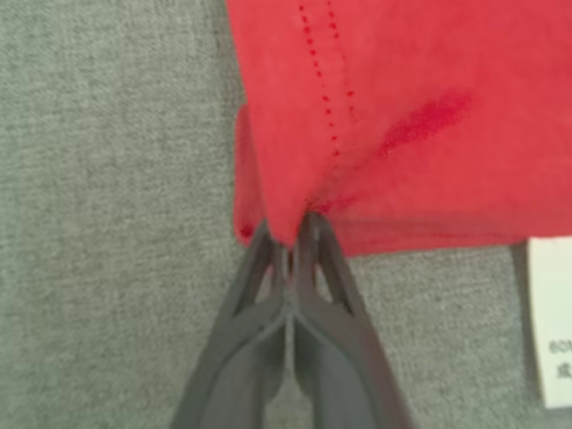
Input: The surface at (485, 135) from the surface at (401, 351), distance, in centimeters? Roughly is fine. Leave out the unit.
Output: 4
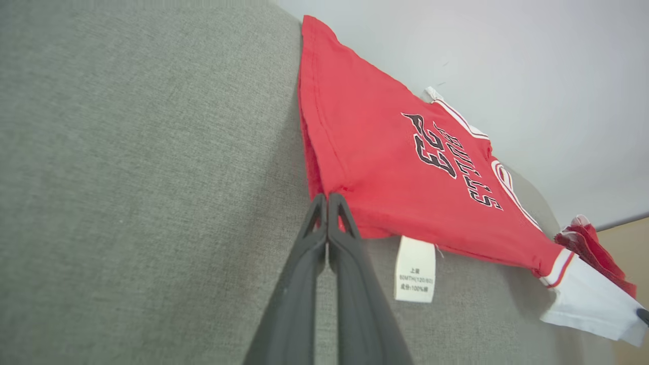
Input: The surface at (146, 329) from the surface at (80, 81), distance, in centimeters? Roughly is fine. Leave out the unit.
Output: 13
